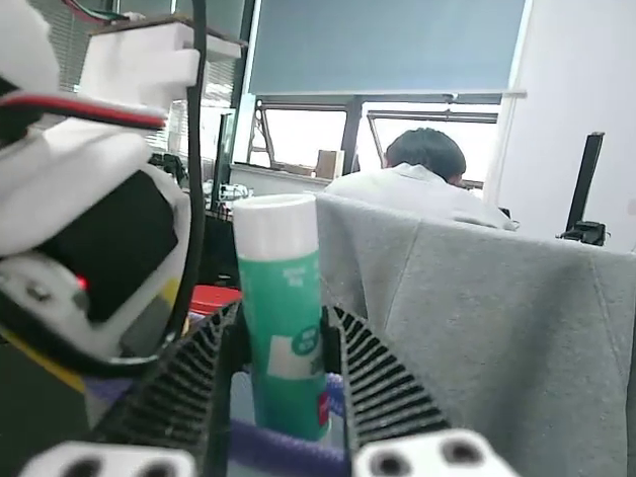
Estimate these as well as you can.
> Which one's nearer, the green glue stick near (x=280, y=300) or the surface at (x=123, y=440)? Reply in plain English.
That's the surface at (x=123, y=440).
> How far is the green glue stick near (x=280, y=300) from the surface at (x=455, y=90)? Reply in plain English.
Straight line: 2.25 m.
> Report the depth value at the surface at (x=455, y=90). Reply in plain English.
Approximately 2.15 m.
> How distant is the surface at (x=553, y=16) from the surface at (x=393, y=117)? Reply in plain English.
They're about 0.79 m apart.
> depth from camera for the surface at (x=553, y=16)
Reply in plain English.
About 1.89 m from the camera.
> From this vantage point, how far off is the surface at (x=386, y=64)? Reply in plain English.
About 2.36 m from the camera.
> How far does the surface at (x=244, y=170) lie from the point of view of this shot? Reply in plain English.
I'd say 2.66 m.
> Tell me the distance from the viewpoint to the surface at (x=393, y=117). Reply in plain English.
Looks like 2.33 m.
